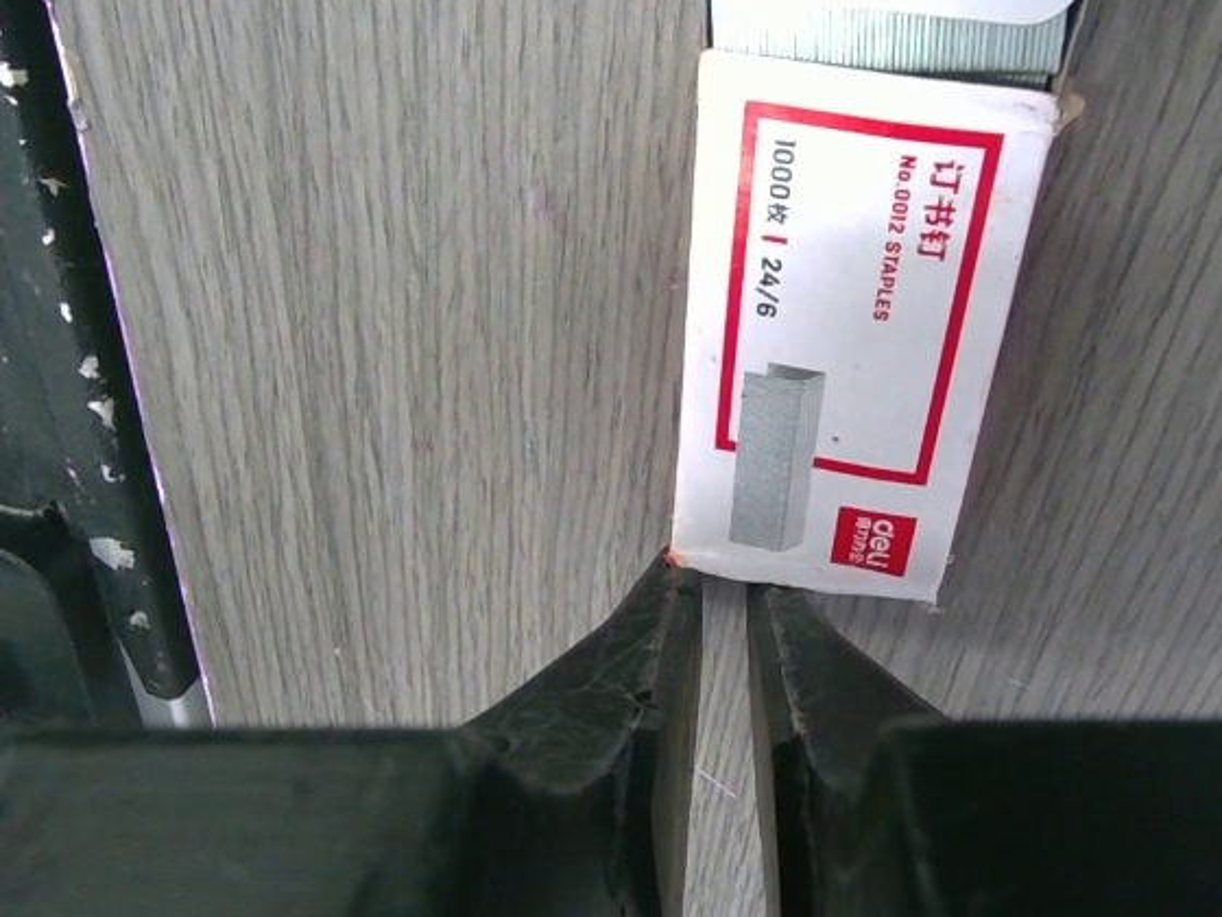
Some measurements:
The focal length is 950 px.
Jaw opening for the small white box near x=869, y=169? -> 3.5 centimeters
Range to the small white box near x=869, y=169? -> 9.7 centimeters
